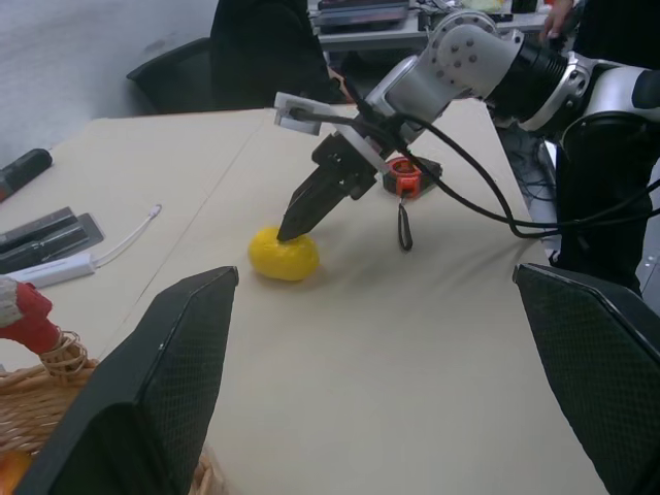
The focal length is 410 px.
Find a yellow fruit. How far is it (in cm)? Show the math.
Location: (292, 260)
Edge pixels: (250, 246), (318, 264)
Apparent size = √((318 - 250)² + (264 - 246)²) = 70 px
Actual size ≈ 6.8 cm
Depth = focal length × actual size / apparent size = 410 × 6.8 / 70 = 39.8 cm
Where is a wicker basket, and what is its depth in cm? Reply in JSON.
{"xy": [37, 394], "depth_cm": 22.5}
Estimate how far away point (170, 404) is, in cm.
6.2
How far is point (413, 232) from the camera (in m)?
0.432
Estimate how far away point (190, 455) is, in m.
0.069
